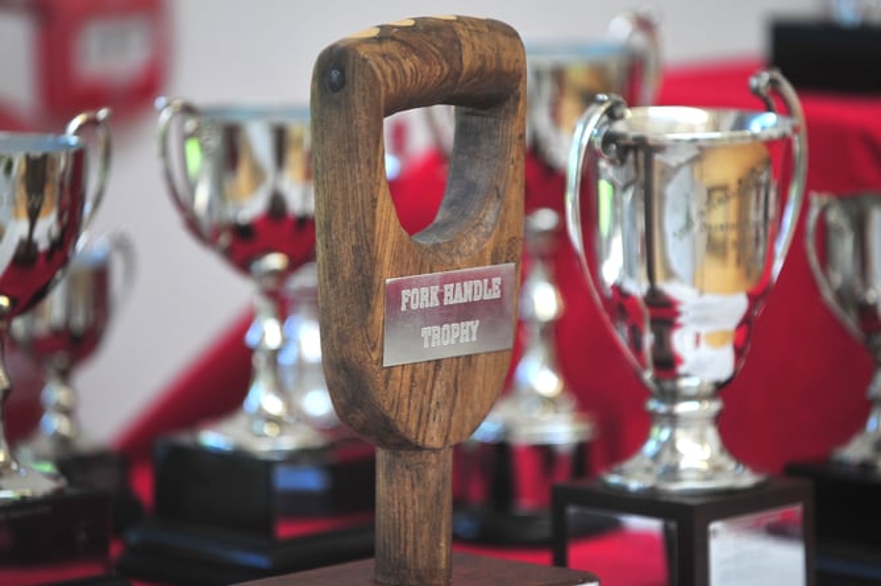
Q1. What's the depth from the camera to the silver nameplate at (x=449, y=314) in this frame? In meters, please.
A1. 1.121 meters

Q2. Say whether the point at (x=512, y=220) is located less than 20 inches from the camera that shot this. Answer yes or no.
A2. no

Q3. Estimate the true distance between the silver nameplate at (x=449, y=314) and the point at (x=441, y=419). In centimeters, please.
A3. 4.5 centimeters

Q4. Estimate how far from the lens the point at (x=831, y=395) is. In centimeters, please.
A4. 158.6 centimeters

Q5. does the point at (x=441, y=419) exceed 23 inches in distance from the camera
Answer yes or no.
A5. yes

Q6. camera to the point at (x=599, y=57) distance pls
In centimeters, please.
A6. 154.2 centimeters

